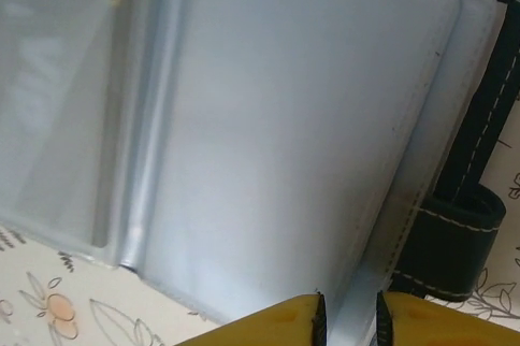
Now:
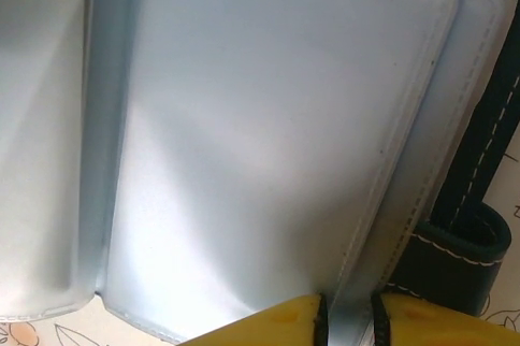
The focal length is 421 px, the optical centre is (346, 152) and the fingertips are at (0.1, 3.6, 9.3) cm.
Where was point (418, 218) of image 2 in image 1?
[424, 195]
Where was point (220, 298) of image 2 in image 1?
[246, 268]
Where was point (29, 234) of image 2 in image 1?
[69, 208]
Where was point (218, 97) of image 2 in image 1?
[252, 89]
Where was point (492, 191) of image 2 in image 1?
[489, 173]
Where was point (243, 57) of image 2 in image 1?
[276, 54]
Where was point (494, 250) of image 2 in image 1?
[492, 218]
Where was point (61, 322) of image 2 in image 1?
[96, 297]
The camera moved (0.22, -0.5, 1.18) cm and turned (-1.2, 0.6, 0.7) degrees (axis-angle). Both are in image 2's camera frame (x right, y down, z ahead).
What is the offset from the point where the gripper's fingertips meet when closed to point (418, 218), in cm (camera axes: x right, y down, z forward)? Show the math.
In image 1: (424, 195)
Lens distortion: small
With the camera's turn undone = (424, 195) rotated by (1.2, -0.6, -0.7) degrees = (420, 185)
Disparity in y = 185 - 218 = -33 px
Pixels from centre = 185 - 152 = 33 px
Depth = (focal length * move down - pixels from centre * move ahead) / disparity = (421 * (-0.5) - 33 * 1.18) / (-33) = (-210.5 - 38.94) / (-33) = -249.44 / (-33) = 7.6 cm
Right of the camera = (x - centre x) * depth / focal length = (418 - 346) * 7.6 / 421 = 1.3 cm
Down from the camera = (y - centre y) * depth / focal length = (218 - 152) * 7.6 / 421 = 1.2 cm
Offset = (right, down, depth) - fingertips = (1.3, 1.2, 7.6) - (0.1, 3.6, 9.3) = (1.2, -2.4, -1.7) cm
Between the fingers? no
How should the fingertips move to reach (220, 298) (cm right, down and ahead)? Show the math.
In image 1: (246, 268)
Lens distortion: small
With the camera's turn undone = (246, 268) rotated by (1.2, -0.6, -0.7) degrees = (243, 260)
Disparity in y = 260 - 298 = -38 px
Pixels from centre = 260 - 152 = 108 px
Depth = (focal length * move down - pixels from centre * move ahead) / disparity = (421 * (-0.5) - 108 * 1.18) / (-38) = (-210.5 - 127.44) / (-38) = -337.94 / (-38) = 8.9 cm
Right of the camera = (x - centre x) * depth / focal length = (220 - 346) * 8.9 / 421 = -2.7 cm
Down from the camera = (y - centre y) * depth / focal length = (298 - 152) * 8.9 / 421 = 3.1 cm
Offset = (right, down, depth) - fingertips = (-2.7, 3.1, 8.9) - (0.1, 3.6, 9.3) = (-2.8, -0.5, -0.4) cm
Between the fingers? maybe
